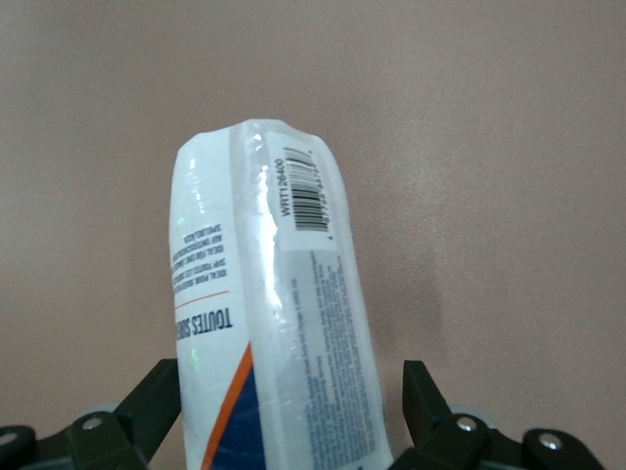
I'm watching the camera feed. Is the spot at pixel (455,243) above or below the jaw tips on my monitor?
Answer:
Above.
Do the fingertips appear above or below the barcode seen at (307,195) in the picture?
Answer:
Below.
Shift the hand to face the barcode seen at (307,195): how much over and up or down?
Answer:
0.3 inches to the right, 3.1 inches up.
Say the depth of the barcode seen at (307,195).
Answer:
Roughly 4.9 inches.
